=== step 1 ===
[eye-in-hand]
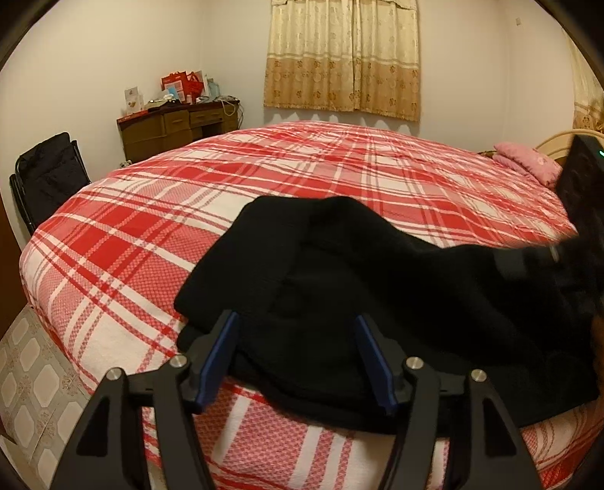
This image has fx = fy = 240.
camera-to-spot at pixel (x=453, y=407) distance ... 5.6 centimeters.
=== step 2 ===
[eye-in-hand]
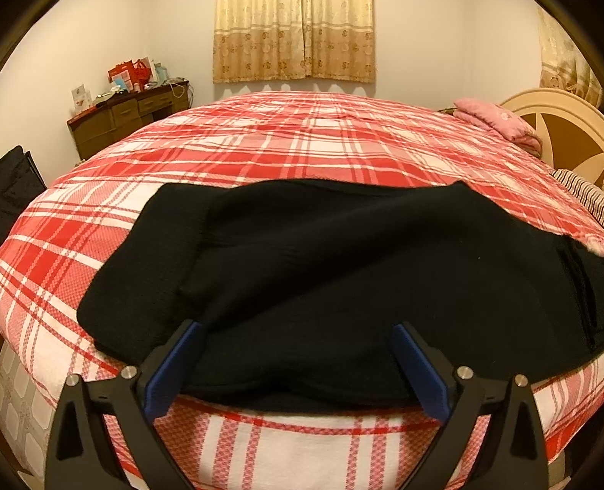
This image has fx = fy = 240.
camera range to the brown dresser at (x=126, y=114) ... 115.7 centimeters.
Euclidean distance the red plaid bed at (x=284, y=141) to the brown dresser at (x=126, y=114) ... 172.8 centimeters.
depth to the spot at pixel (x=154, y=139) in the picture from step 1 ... 138.3 centimeters.
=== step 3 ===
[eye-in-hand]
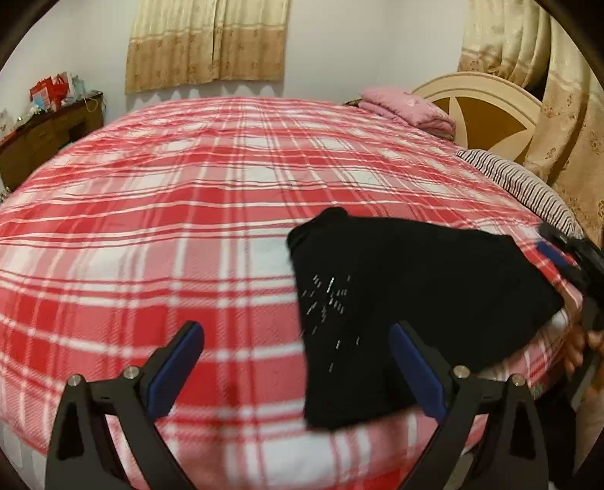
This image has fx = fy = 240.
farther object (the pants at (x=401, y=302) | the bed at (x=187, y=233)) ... The bed.
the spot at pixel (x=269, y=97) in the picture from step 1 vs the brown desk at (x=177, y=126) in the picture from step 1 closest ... The brown desk at (x=177, y=126) in the picture from step 1.
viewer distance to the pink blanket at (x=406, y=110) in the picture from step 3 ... 103.7 centimeters.
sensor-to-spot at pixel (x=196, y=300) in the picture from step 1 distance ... 12.0 centimeters.
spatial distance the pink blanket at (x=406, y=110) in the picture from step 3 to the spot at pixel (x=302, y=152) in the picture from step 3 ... 101.8 centimeters.
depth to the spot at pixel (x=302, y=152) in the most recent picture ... 41.5 centimeters.
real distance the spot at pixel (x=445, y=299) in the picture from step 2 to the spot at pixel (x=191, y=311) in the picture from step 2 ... 13.6 centimeters.
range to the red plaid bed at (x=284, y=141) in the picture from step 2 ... 30.6 centimeters.
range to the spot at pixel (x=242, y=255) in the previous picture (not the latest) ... 11.7 centimeters.
